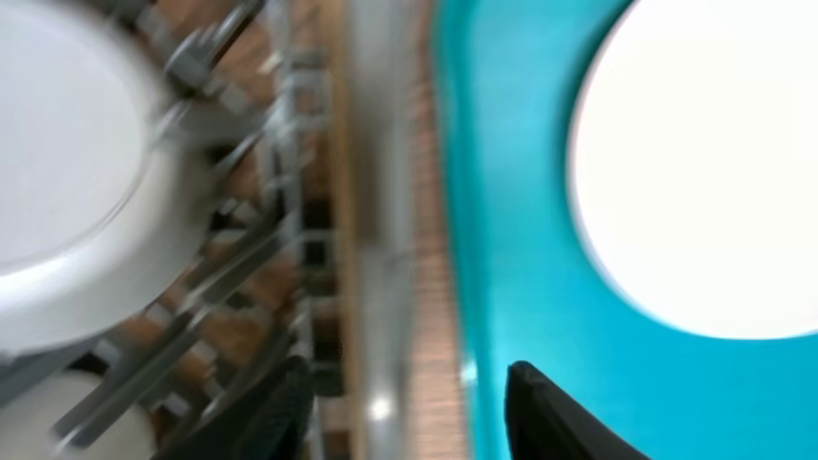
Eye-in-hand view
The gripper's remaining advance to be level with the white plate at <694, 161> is 121mm.
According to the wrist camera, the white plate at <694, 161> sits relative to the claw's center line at 16mm up.
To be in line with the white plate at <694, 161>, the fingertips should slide 136mm to the right.
